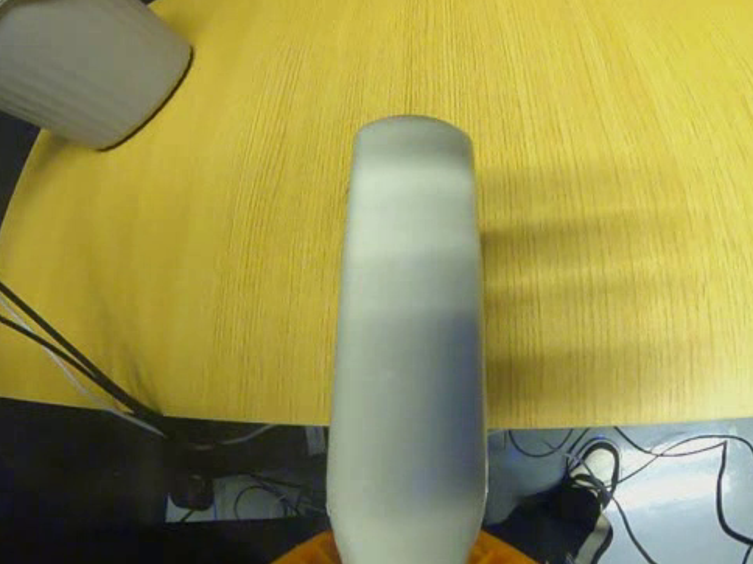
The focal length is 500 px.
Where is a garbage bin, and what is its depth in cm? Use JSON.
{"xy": [63, 59], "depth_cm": 31.3}
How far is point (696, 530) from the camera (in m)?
0.838
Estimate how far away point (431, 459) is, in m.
0.094
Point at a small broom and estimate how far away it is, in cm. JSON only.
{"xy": [405, 362], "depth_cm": 9.9}
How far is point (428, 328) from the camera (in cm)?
10.0
